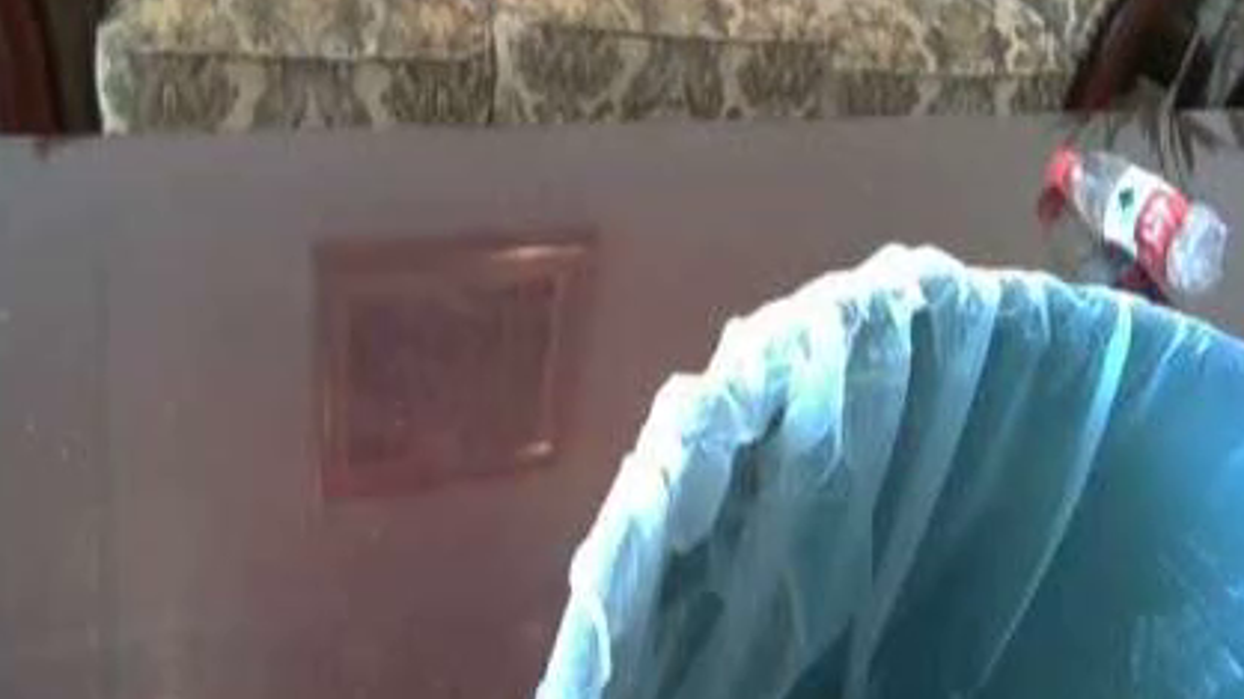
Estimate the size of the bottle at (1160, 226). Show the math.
Physical span ≈ 19.7 cm
Opposite edges: (1064, 148), (1219, 274)
Span in the image = √((1219 - 1064)² + (274 - 148)²) = 200 px
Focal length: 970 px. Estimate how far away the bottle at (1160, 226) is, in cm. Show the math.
Depth = focal length · physical span / span in the image = 970 · 19.7 / 200 = 95.5 cm
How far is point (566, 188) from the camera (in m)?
0.947
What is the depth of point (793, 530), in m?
0.293
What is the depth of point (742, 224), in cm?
95.0
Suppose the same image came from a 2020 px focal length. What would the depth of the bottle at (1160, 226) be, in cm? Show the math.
Depth = focal length · physical span / span in the image = 2020 · 19.7 / 200 = 199.0 cm
